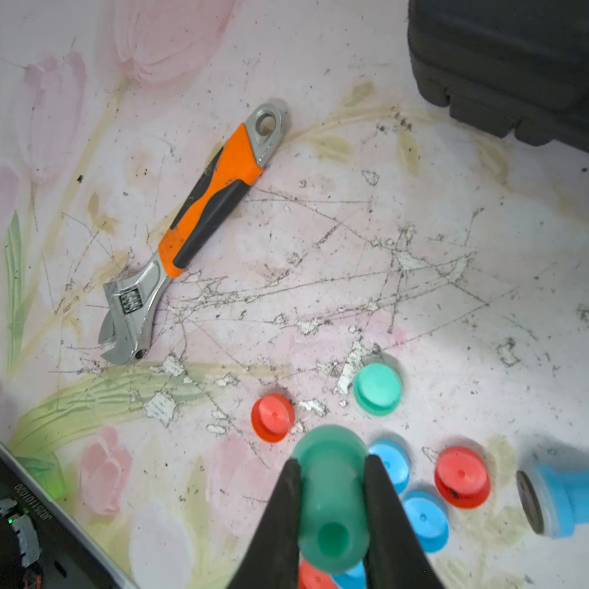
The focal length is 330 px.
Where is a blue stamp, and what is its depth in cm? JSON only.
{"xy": [574, 503], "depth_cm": 13.8}
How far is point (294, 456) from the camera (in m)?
0.093
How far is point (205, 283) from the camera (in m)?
0.223
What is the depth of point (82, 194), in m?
0.262
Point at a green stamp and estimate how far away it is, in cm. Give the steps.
Pixel: (330, 489)
Opposite edges: (300, 501), (364, 500)
Size in the image = √((364 − 300)² + (501 − 500)²) = 64 px
True size ≈ 1.5 cm
Depth = focal length × true size ÷ size in the image = 330 × 1.5 ÷ 64 = 7.7 cm
